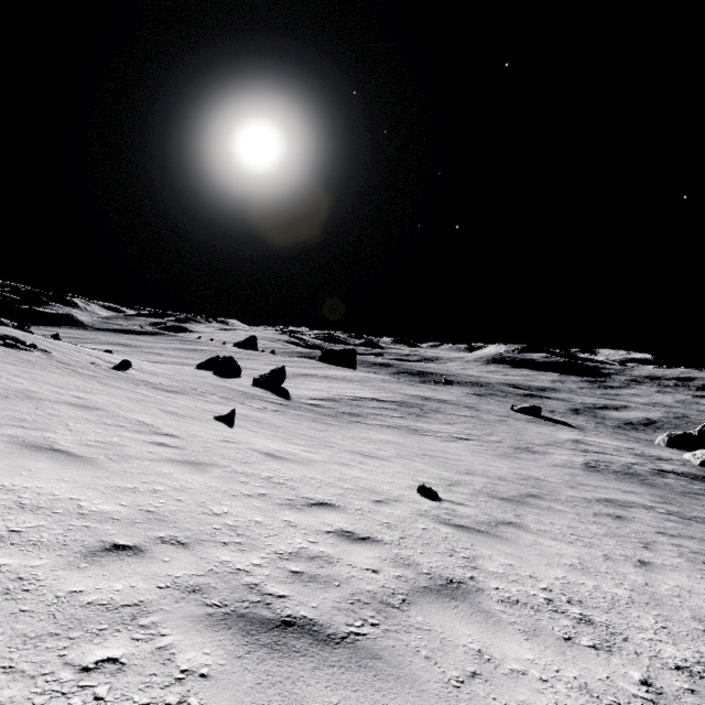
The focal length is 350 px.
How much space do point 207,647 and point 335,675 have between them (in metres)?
0.70

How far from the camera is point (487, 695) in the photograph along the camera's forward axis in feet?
6.79

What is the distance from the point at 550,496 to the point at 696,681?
880 centimetres

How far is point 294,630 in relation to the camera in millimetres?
2189

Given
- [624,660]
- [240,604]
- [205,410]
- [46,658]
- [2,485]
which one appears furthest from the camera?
[205,410]

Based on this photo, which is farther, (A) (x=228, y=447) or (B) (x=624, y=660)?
(A) (x=228, y=447)

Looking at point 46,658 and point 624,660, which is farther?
point 624,660

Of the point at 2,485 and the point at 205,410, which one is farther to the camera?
the point at 205,410

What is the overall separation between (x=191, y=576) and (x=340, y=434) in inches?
507

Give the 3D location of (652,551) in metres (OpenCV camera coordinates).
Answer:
(6.05, 4.01, 7.10)

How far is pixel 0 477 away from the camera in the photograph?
325cm

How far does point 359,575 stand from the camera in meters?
3.17

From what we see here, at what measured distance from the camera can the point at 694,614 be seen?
4.26m

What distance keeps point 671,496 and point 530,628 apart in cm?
1641

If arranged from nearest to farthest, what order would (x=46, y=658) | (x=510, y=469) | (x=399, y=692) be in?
(x=46, y=658)
(x=399, y=692)
(x=510, y=469)

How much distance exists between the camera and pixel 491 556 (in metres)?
4.54

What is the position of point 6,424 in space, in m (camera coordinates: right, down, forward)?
(-4.99, 1.04, 5.08)

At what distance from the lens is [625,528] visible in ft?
28.1

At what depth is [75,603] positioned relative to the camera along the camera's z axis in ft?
6.32

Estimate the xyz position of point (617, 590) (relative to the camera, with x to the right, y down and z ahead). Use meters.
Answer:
(3.31, 2.98, 4.41)

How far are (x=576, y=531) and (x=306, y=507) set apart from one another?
6.24 m

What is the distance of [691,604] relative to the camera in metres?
4.59

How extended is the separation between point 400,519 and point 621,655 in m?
2.79
